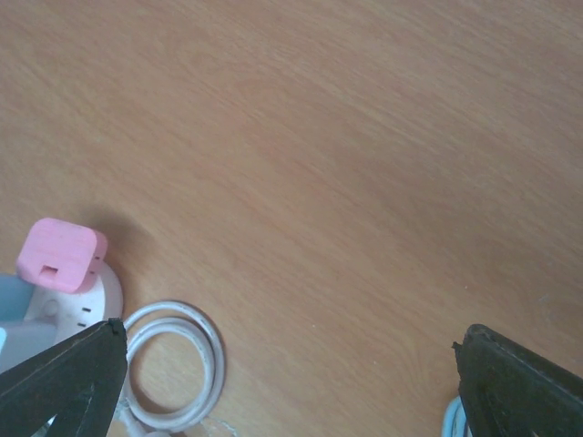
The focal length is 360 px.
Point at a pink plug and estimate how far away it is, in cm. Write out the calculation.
Position in the image: (61, 255)
Edge pixels: (22, 245), (100, 266)
Span in the image = sqrt((100 - 22)**2 + (266 - 245)**2) = 81 px
Actual span ~ 6.9 cm
Depth = focal length * actual span / span in the image = 360 * 6.9 / 81 = 30.7 cm
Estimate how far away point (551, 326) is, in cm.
29.0
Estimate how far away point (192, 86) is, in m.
0.379
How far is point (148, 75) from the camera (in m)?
0.388
